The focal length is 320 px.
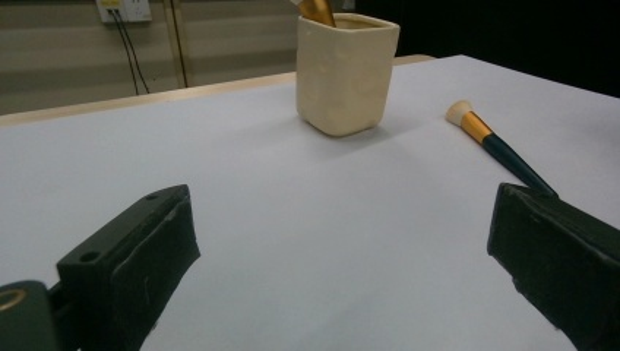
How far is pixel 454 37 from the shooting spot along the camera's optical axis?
1.105 m

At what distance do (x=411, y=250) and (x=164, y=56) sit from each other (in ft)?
4.660

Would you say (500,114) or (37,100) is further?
(37,100)

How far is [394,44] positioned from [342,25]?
0.245 ft

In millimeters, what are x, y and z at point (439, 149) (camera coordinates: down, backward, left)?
(-27, -334, -136)

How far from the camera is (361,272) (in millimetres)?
201

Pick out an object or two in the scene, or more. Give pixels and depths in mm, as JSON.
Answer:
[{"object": "loose brush", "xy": [493, 144], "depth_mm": 321}, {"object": "cream cup", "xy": [345, 70], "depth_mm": 292}]

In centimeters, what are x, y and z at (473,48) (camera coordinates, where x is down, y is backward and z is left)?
(-42.2, -104.9, -54.0)

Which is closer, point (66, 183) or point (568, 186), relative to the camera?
point (66, 183)

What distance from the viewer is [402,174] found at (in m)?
0.292

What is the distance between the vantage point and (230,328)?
16.8 centimetres

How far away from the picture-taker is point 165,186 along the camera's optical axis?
26.1 centimetres

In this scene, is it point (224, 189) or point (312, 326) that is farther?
point (224, 189)

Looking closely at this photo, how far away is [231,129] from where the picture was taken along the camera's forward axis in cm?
34.5

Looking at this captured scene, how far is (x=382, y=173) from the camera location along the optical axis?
0.293 m

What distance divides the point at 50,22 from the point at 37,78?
0.203 meters

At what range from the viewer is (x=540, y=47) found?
87.3 centimetres

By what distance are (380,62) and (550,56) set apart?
2.729 feet
